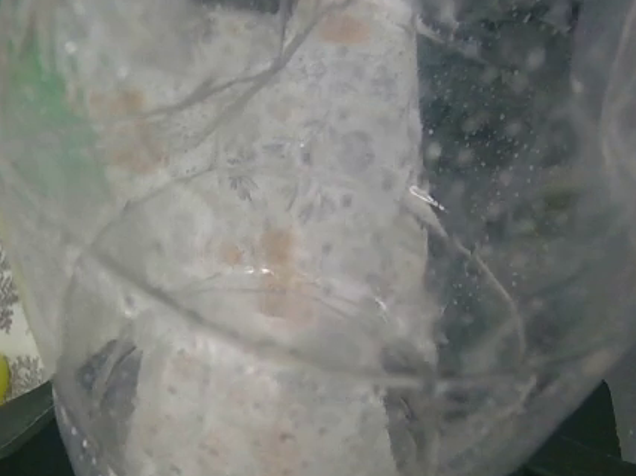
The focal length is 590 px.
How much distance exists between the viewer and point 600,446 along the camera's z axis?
0.411m

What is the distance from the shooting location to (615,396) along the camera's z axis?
43.0 centimetres

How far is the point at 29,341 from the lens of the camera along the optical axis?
1.216 ft

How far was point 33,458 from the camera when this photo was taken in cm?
7.9

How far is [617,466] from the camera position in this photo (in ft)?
0.271
